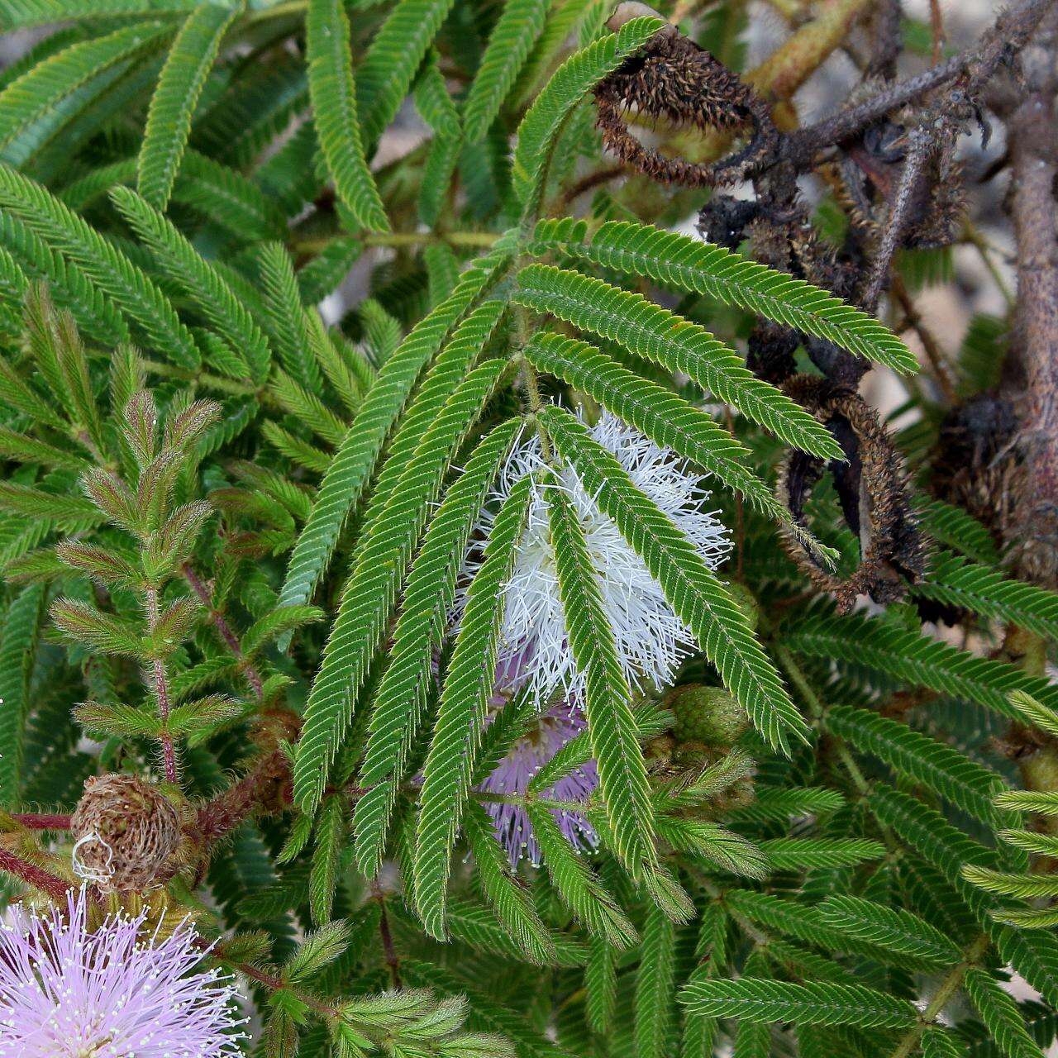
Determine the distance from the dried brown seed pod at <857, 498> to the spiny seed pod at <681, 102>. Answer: 4.2 cm
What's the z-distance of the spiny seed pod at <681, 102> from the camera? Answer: 14.4 cm
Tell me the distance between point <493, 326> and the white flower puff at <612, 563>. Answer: 2.5 cm
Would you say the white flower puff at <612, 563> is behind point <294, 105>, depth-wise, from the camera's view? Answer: Nope
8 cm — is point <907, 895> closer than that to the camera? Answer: Nope
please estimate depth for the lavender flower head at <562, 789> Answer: 14.7 cm
